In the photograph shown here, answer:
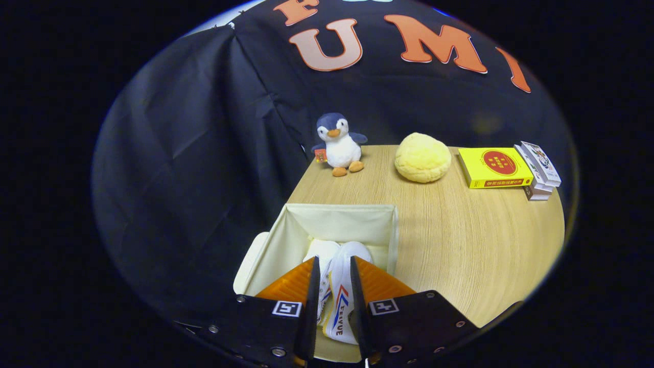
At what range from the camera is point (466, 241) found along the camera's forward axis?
10.92 inches

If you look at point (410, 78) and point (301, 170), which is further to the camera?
point (301, 170)

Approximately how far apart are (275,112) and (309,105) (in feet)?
0.602

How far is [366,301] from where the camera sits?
3.05 inches

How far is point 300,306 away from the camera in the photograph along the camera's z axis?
0.067 m

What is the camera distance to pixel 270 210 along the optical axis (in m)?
0.888

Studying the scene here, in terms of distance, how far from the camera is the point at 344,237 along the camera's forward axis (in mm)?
313

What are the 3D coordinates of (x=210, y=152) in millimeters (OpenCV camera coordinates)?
(-533, -190, 569)

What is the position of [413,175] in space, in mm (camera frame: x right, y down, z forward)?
(217, -47, 418)

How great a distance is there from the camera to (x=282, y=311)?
2.40 inches

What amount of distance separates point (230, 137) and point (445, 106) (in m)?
0.944

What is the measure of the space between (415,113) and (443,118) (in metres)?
0.122

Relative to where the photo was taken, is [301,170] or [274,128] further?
[301,170]

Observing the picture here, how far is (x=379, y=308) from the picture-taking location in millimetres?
64

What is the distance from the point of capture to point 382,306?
65mm

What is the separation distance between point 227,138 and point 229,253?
629 millimetres

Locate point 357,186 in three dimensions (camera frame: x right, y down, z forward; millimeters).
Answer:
(73, -13, 501)

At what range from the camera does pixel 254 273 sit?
0.211 metres

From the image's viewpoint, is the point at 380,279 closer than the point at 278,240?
Yes

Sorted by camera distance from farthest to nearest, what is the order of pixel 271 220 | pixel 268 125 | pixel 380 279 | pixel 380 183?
pixel 271 220, pixel 268 125, pixel 380 183, pixel 380 279

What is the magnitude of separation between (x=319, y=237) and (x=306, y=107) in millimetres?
712

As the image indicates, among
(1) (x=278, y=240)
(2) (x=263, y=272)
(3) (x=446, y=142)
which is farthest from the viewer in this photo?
(3) (x=446, y=142)

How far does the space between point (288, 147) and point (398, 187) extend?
635mm
